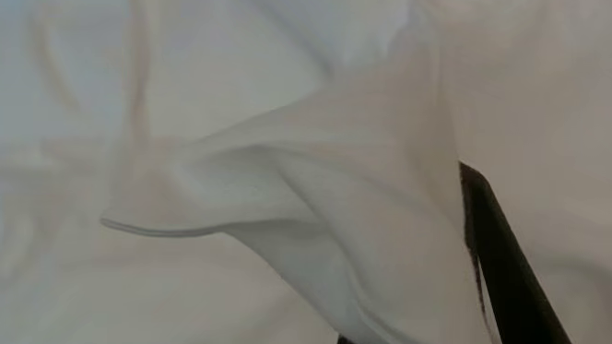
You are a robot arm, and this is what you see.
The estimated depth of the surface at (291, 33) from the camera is 0.468 metres.
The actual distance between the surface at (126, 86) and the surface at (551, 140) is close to 0.355 metres.
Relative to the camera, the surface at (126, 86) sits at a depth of 0.536 metres.
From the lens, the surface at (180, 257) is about 0.372 metres away.
